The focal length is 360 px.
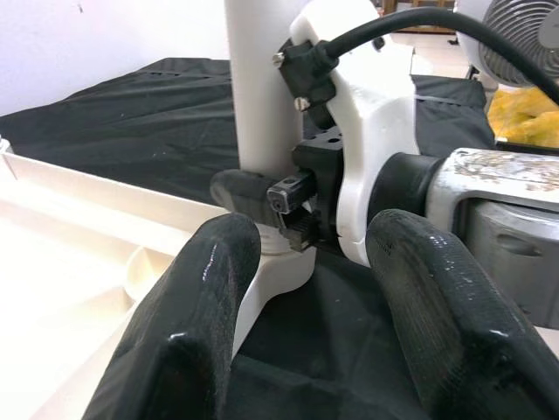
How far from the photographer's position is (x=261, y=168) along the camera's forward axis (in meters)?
0.196

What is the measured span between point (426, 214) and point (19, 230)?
32.1 centimetres

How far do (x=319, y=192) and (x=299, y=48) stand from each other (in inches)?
2.47

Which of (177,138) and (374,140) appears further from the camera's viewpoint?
(177,138)

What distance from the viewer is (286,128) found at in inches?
7.19

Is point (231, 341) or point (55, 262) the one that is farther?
point (55, 262)

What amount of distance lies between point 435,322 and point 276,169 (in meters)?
0.140

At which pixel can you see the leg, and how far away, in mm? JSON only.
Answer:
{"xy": [263, 87], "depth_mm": 170}

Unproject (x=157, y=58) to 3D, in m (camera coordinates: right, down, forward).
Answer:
(-0.286, -0.335, 0.801)

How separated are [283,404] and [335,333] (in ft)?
0.183

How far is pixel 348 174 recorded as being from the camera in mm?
147

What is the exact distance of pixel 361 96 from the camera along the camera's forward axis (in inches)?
5.31

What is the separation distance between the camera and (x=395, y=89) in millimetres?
147

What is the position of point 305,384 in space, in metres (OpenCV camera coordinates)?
(0.013, 0.105, 0.208)

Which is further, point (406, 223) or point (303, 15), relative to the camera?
point (303, 15)

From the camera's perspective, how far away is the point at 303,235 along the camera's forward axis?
0.551 ft

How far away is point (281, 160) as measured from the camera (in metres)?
0.192

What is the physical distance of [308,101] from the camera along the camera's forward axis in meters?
0.140
